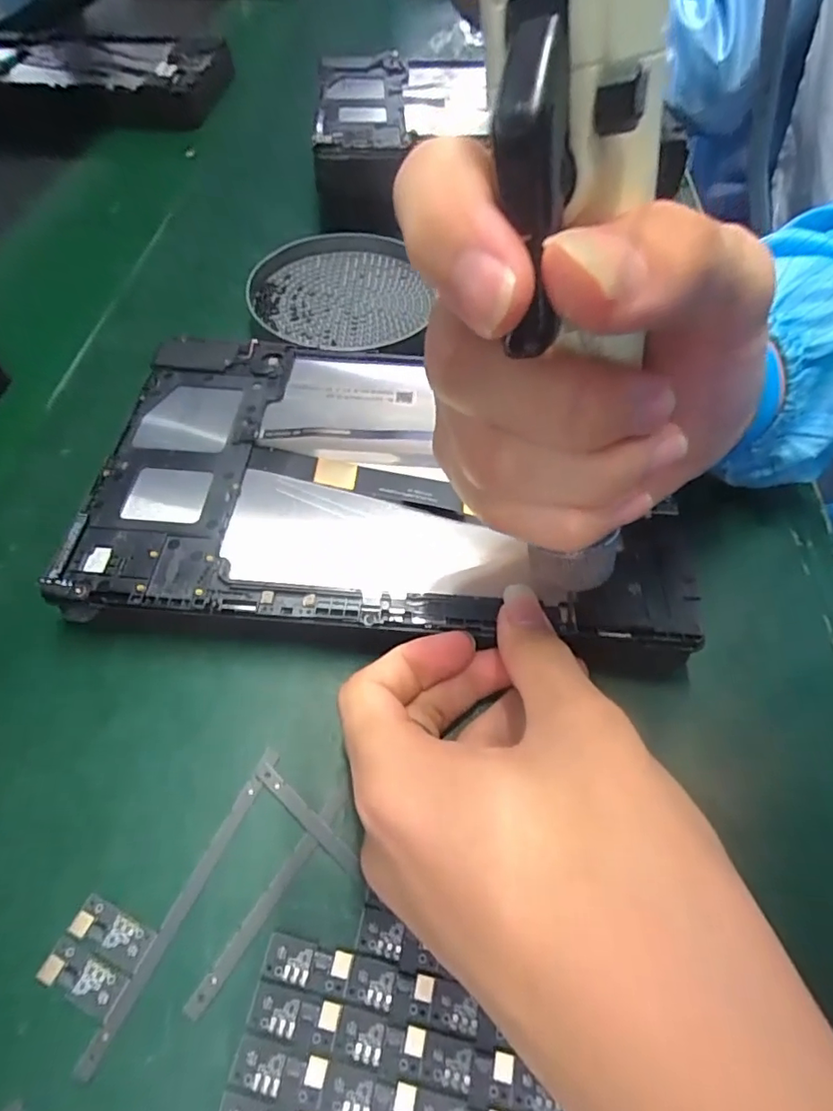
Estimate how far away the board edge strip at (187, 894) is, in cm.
17.7
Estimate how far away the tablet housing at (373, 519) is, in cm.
24.3
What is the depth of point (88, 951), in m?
0.164
